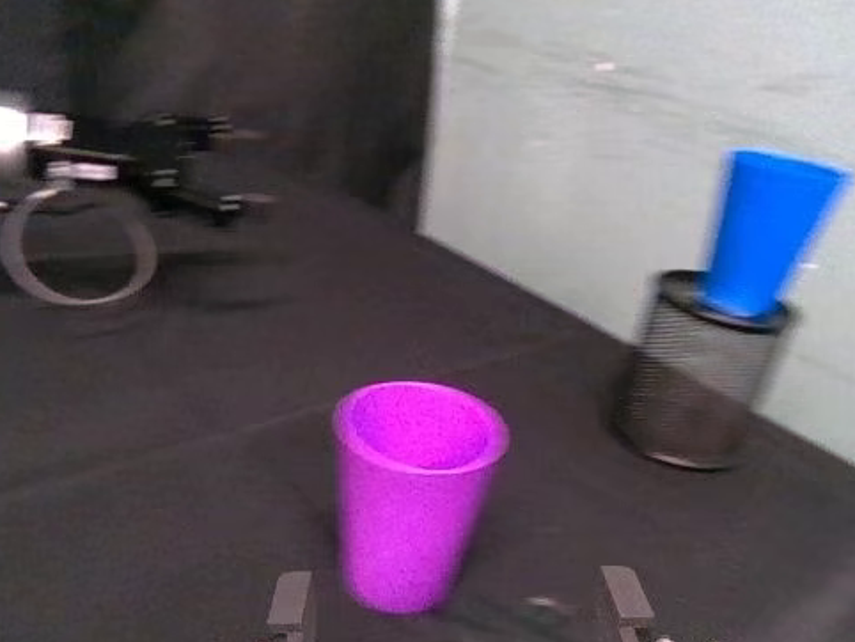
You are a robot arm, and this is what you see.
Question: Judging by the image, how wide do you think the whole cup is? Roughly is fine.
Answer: 6 cm

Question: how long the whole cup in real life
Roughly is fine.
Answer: 10 cm

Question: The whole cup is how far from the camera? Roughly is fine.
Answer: 25 cm

